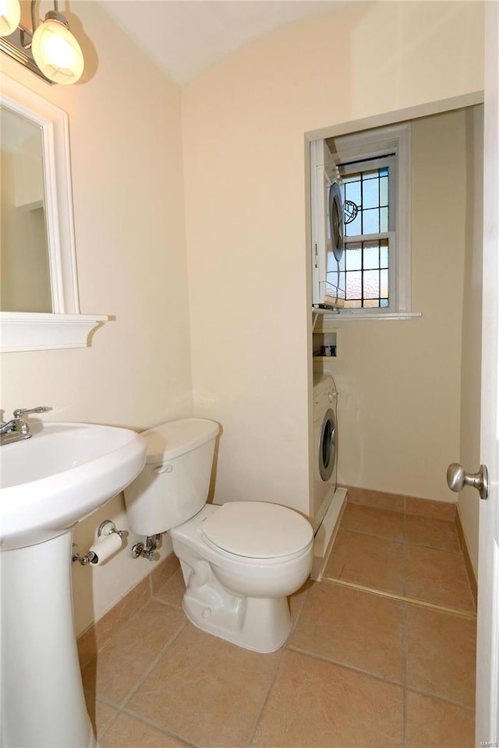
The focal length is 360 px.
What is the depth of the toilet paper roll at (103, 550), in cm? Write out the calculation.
Edges: (90, 562), (121, 536)
Actual size: about 13.4 cm
Size in the image = sqrt((121 - 90)^2 + (562 - 536)^2) = 40 px
Distance from the camera = focal length * actual size / size in the image = 360 * 13.4 / 40 = 120.6 cm
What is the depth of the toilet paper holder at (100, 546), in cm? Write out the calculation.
Edges: (72, 562), (117, 528)
Actual size: about 19.7 cm
Size in the image = sqrt((117 - 72)^2 + (562 - 528)^2) = 56 px
Distance from the camera = focal length * actual size / size in the image = 360 * 19.7 / 56 = 126.6 cm
